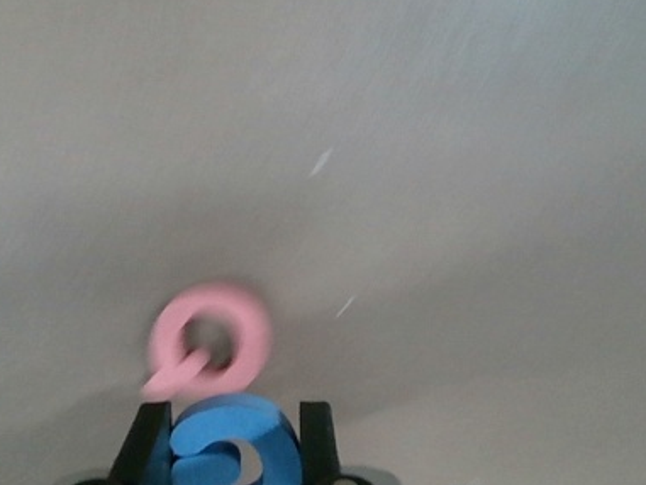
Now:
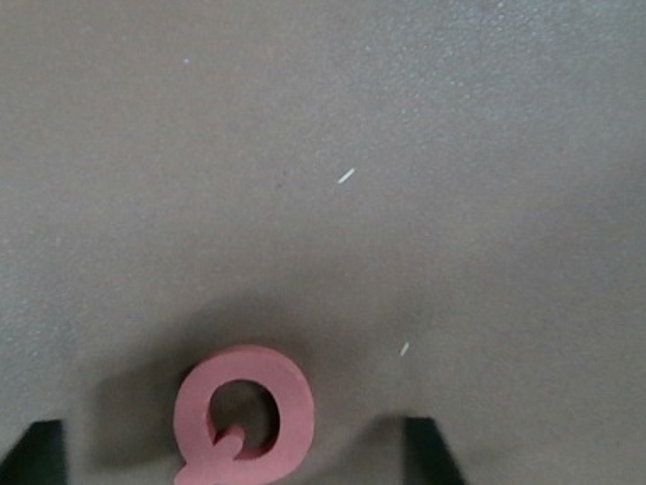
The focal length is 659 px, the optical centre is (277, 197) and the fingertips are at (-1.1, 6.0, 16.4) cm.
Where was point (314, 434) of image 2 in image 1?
[268, 359]
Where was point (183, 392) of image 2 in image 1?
[161, 320]
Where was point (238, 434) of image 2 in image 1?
[204, 354]
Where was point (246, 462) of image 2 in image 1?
[208, 376]
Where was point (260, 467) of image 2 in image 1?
[219, 380]
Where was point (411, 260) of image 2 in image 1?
[365, 234]
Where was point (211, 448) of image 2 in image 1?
[179, 364]
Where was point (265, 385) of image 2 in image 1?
[231, 320]
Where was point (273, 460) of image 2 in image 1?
[231, 376]
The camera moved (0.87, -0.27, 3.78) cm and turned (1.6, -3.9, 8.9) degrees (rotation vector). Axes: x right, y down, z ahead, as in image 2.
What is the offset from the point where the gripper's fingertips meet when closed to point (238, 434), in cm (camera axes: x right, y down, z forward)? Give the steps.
Match in image 1: (204, 354)
Lens distortion: small
With the camera's turn undone = (204, 354) rotated by (-1.6, 3.9, -8.9) degrees = (275, 379)
Parallax in y = 379 - 434 = -55 px
Pixels from centre = 379 - 197 = 182 px
Depth = (focal length * move down - pixels from centre * move ahead) / parallax = (659 * (-0.27) - 182 * 3.78) / (-55) = (-177.93 - 687.96) / (-55) = -865.89 / (-55) = 15.7 cm
Right of the camera = (x - centre x) * depth / focal length = (238 - 277) * 15.7 / 659 = -0.9 cm
Down from the camera = (y - centre y) * depth / focal length = (434 - 197) * 15.7 / 659 = 5.6 cm
From the fingertips = (right, down, depth) - fingertips = (-0.9, 5.6, 15.7) - (-1.1, 6.0, 16.4) = (0.2, -0.4, -0.7) cm
Between the fingers? yes
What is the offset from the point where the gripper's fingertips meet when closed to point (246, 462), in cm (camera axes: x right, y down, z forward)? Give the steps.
Match in image 1: (208, 376)
Lens distortion: small
With the camera's turn undone = (208, 376) rotated by (-1.6, 3.9, -8.9) degrees = (283, 400)
Parallax in y = 400 - 462 = -62 px
Pixels from centre = 400 - 197 = 203 px
Depth = (focal length * move down - pixels from centre * move ahead) / parallax = (659 * (-0.27) - 203 * 3.78) / (-62) = (-177.93 - 767.34) / (-62) = -945.27 / (-62) = 15.2 cm
Right of the camera = (x - centre x) * depth / focal length = (246 - 277) * 15.2 / 659 = -0.7 cm
Down from the camera = (y - centre y) * depth / focal length = (462 - 197) * 15.2 / 659 = 6.1 cm
From the fingertips = (right, down, depth) - fingertips = (-0.7, 6.1, 15.2) - (-1.1, 6.0, 16.4) = (0.4, 0.1, -1.2) cm
Between the fingers? yes
